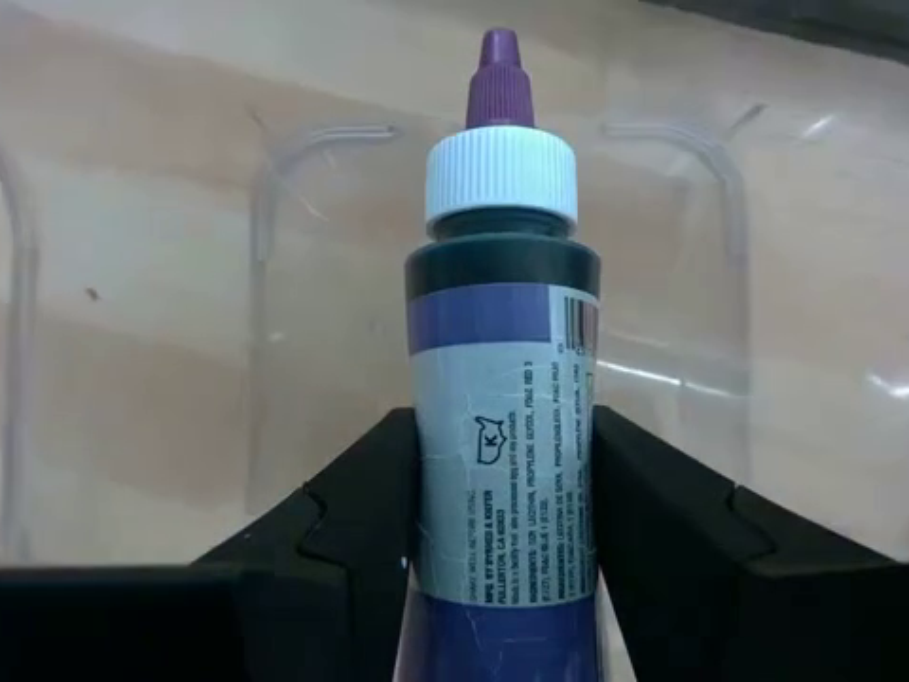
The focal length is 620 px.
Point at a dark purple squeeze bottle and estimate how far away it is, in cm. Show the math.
Pixel: (500, 360)
Endpoints: (409, 355), (595, 355)
Size in pixels = 595 - 409 = 186 px
Actual size ≈ 2.9 cm
Depth = focal length · actual size / size in pixels = 620 · 2.9 / 186 = 9.7 cm
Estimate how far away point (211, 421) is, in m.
0.183
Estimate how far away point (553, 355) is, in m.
0.091
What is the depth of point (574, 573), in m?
0.088
